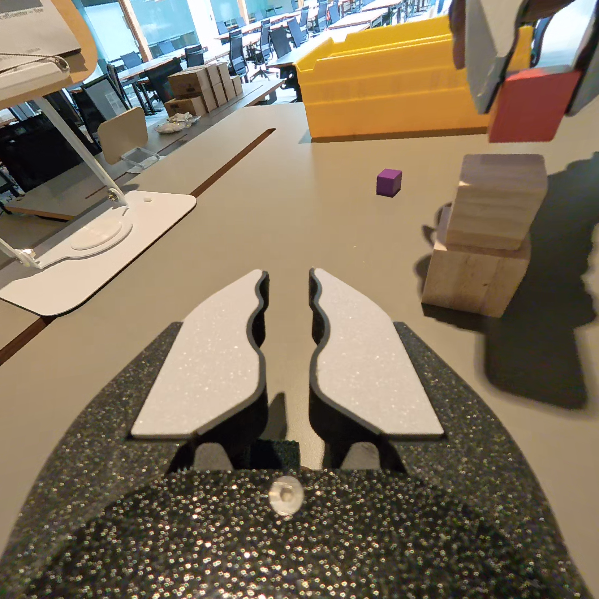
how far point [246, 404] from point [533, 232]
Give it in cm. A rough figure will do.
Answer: 29 centimeters
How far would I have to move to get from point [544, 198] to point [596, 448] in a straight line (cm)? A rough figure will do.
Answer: 23 centimeters
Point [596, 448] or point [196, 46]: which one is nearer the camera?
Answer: Point [596, 448]
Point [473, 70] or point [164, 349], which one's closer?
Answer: Point [164, 349]
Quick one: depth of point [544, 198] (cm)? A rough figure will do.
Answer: 28 centimeters
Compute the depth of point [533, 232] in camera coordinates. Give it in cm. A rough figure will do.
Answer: 25 centimeters
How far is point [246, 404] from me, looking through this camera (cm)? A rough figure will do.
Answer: 7 centimeters
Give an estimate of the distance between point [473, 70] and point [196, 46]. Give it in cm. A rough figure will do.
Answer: 603 centimeters
